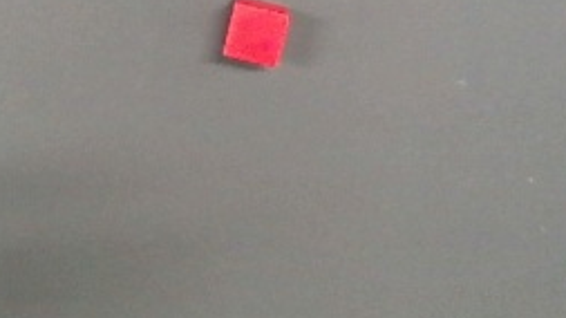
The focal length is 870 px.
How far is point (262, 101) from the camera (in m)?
0.599
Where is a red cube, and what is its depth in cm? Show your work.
Pixel: (256, 39)
Opposite edges: (249, 62), (264, 4)
Apparent size = sqrt((264 - 249)^2 + (62 - 4)^2) = 60 px
Actual size ≈ 4.0 cm
Distance from the camera = focal length * actual size / apparent size = 870 * 4.0 / 60 = 58.0 cm
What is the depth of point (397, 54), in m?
0.591
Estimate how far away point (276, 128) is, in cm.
60.2
